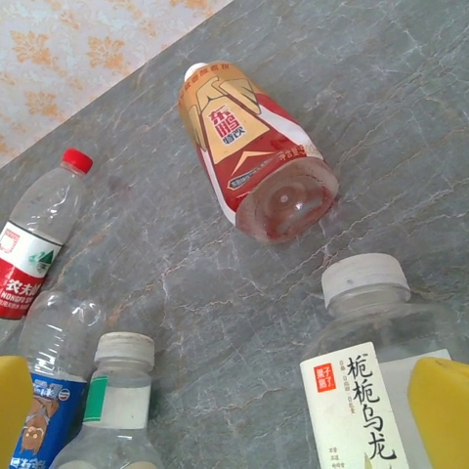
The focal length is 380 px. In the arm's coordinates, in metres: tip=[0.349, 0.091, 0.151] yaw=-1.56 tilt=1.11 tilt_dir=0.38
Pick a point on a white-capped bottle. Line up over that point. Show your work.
White-capped bottle: pixel (357, 366)
Spot straight below the gripper: (346, 406)
Offset right in the image ≈ 0.007 m
Offset up in the image ≈ 0.015 m
Image right, in the arm's axes = (cos(yaw), sin(yaw)) = (cos(-1.56), sin(-1.56)) = (0.011, -1.000)
Image up, in the arm's axes = (-sin(yaw), cos(yaw)) = (1.000, 0.011)
Move = offset right · image right + offset up · image up = 0.007 · (0.011, -1.000) + 0.015 · (1.000, 0.011) = (0.015, -0.007) m
New position = tip + move = (0.349, 0.091) + (0.015, -0.007) = (0.364, 0.084) m
Distance to move = √(0.015² + (-0.007)²) = 0.017 m
Lined up already (within 0.02 m)? 0.017 < 0.02, so yes
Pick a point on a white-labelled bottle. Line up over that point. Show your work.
White-labelled bottle: pixel (3, 290)
Spot straight below the gripper: (346, 406)
Offset right in the image ≈ -0.329 m
Offset up in the image ≈ 0.128 m
Image right, in the arm's axes = (cos(yaw), sin(yaw)) = (cos(-1.56), sin(-1.56)) = (0.011, -1.000)
Image up, in the arm's axes = (-sin(yaw), cos(yaw)) = (1.000, 0.011)
Move = offset right · image right + offset up · image up = -0.329 · (0.011, -1.000) + 0.128 · (1.000, 0.011) = (0.124, 0.330) m
New position = tip + move = (0.349, 0.091) + (0.124, 0.330) = (0.473, 0.421) m
Distance to move = √(0.124² + 0.330²) = 0.353 m
Lined up already (within 0.02 m)? 0.353 ≥ 0.02, so no
